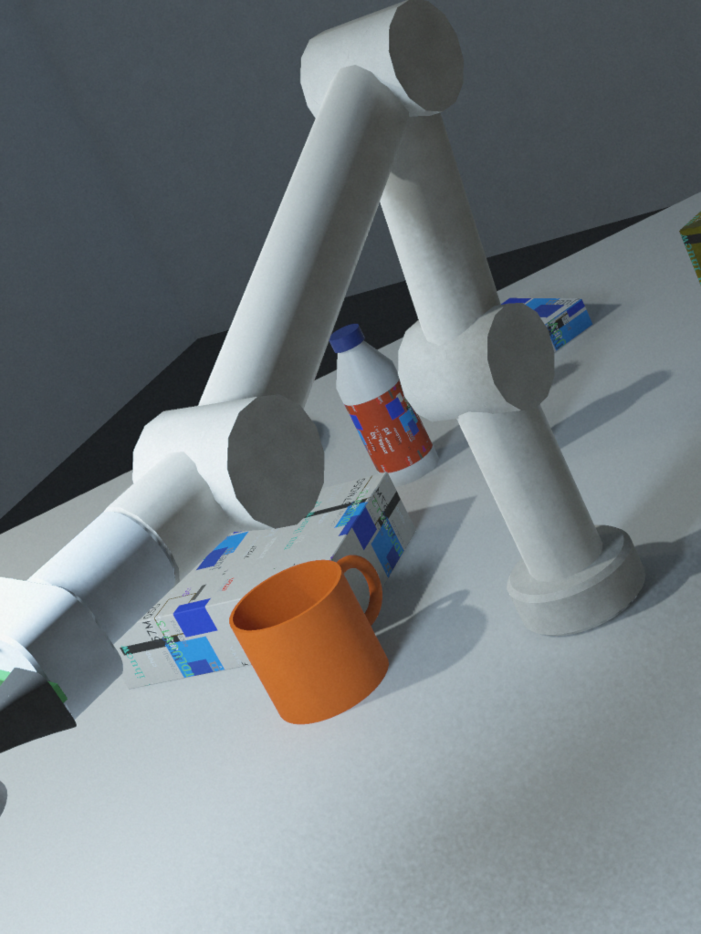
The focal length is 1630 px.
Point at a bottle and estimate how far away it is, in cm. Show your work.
Location: (381, 409)
Edges: (342, 329), (415, 480)
Apparent span = √((415 - 342)² + (480 - 329)²) = 168 px
True span ≈ 15.3 cm
Distance = focal length × true span / apparent span = 1630 × 15.3 / 168 = 148.4 cm
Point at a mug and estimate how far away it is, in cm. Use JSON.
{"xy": [315, 643], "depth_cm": 114.1}
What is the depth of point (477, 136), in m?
4.678
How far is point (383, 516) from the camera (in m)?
1.339
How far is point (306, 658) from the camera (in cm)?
114.3
